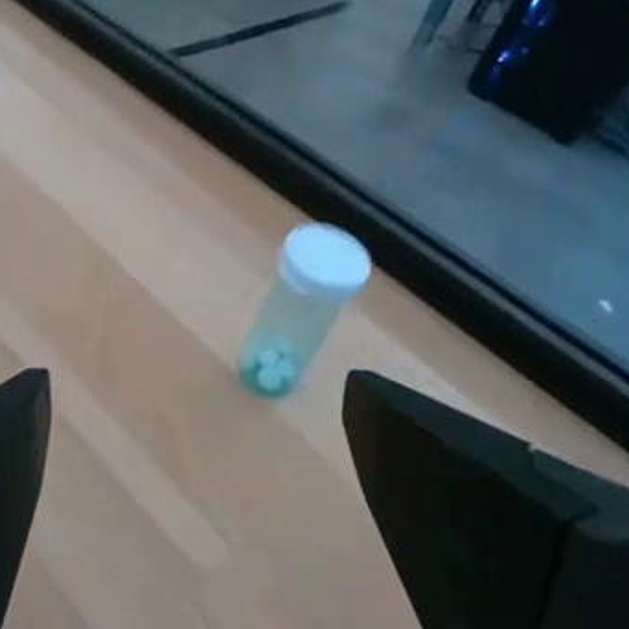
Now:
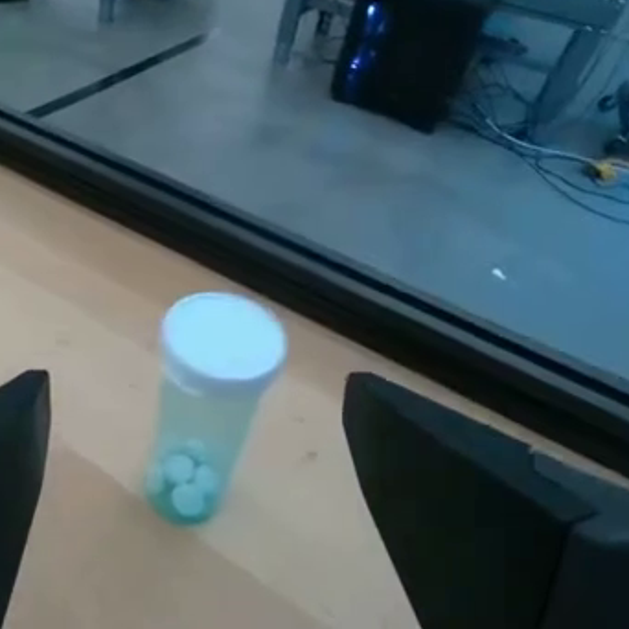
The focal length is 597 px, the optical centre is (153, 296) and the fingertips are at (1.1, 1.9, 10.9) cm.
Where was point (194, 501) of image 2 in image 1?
[274, 379]
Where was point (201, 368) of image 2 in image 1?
[309, 274]
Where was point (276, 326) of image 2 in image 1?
[367, 261]
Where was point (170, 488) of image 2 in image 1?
[258, 367]
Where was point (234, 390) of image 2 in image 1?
[326, 296]
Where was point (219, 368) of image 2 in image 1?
[322, 277]
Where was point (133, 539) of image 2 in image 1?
[221, 405]
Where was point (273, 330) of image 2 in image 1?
[363, 263]
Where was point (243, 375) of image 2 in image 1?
[338, 283]
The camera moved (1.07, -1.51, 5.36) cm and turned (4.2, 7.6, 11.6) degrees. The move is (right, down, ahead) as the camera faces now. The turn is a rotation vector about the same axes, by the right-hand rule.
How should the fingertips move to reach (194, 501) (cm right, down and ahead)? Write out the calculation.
In image 1: (274, 379)
Lens distortion: small
With the camera's turn undone = (274, 379) rotated by (-4.2, -7.6, -11.6) degrees = (213, 404)
Disparity in y = 404 − 501 = -97 px
Pixels from centre = 404 − 296 = 108 px
Depth = (focal length × move down − pixels from centre × move ahead) ÷ disparity = (597 × (-1.51) − 108 × 5.36) ÷ (-97) = (-901.47 − 578.88) ÷ (-97) = -1480.35 ÷ (-97) = 15.3 cm
Right of the camera = (x − centre x) × depth ÷ focal length = (194 − 153) × 15.3 ÷ 597 = 1.1 cm
Down from the camera = (y − centre y) × depth ÷ focal length = (501 − 296) × 15.3 ÷ 597 = 5.3 cm
From the fingertips = (right, down, depth) − fingertips = (1.1, 5.3, 15.3) − (1.1, 1.9, 10.9) = (0.0, 3.4, 4.4) cm
Would the fingertips close on that exact spot? no
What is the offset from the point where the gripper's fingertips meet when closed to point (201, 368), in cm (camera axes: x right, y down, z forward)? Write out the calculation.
In image 1: (309, 274)
Lens distortion: small
With the camera's turn undone = (309, 274) rotated by (-4.2, -7.6, -11.6) degrees = (224, 295)
Disparity in y = 295 − 368 = -73 px
Pixels from centre = 295 − 296 = -1 px
Depth = (focal length × move down − pixels from centre × move ahead) ÷ disparity = (597 × (-1.51) − (-1) × 5.36) ÷ (-73) = (-901.47 − (-5.36)) ÷ (-73) = -896.11 ÷ (-73) = 12.3 cm
Right of the camera = (x − centre x) × depth ÷ focal length = (201 − 153) × 12.3 ÷ 597 = 1.0 cm
Down from the camera = (y − centre y) × depth ÷ focal length = (368 − 296) × 12.3 ÷ 597 = 1.5 cm
From the fingertips = (right, down, depth) − fingertips = (1.0, 1.5, 12.3) − (1.1, 1.9, 10.9) = (-0.1, -0.4, 1.4) cm
Would the fingertips close on that exact spot? maybe
